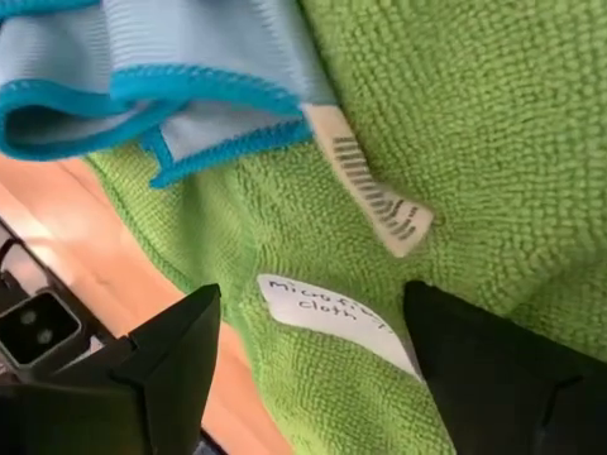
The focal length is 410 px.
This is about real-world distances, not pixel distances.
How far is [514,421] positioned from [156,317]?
0.219 ft

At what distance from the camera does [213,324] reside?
9.4cm

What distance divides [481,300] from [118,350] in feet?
0.237

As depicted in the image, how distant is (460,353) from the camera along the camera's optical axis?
0.083 meters

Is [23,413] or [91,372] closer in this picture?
[23,413]

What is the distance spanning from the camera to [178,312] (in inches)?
3.28

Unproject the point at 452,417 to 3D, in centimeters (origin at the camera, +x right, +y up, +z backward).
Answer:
(3.1, -4.0, -8.6)

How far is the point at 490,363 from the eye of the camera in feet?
0.243

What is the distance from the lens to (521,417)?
6.7 centimetres

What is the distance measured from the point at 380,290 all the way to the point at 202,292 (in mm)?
45

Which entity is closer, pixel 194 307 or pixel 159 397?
pixel 159 397

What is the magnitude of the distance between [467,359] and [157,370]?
0.057 metres

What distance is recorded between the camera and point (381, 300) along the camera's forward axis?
107 mm

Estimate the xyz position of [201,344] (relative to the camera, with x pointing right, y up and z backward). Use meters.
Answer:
(-0.022, -0.025, -0.085)

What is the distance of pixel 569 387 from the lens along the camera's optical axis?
0.195 feet

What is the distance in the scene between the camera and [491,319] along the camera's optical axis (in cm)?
8.3

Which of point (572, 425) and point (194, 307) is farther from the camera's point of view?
point (194, 307)

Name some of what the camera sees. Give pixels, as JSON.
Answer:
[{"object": "white label", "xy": [324, 311]}]
